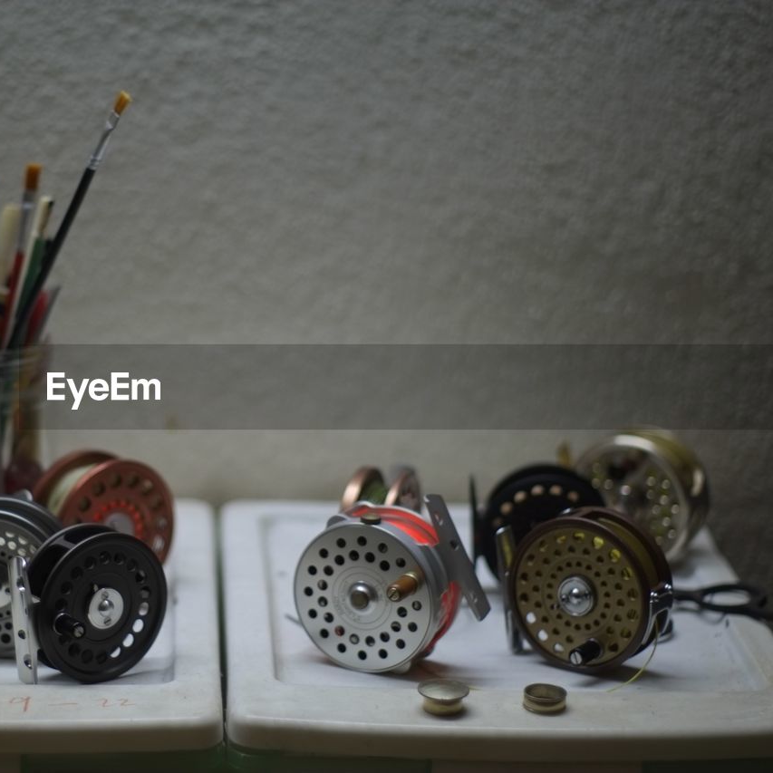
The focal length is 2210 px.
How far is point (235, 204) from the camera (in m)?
1.301
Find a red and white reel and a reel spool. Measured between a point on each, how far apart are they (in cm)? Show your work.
Red and white reel: at (110, 497), depth ~ 117.8 cm
Reel spool: at (384, 585), depth ~ 108.4 cm
Gap in the image plane ~ 14.3 cm
Depth gap = 117.8 - 108.4 = 9.4 cm
Distance = sqrt(gap in the image plane**2 + depth gap**2) = sqrt(14.3**2 + 9.4**2) = 17.1 cm
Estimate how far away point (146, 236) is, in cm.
130.7
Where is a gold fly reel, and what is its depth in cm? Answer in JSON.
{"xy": [586, 590], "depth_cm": 110.0}
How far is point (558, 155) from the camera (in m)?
1.287
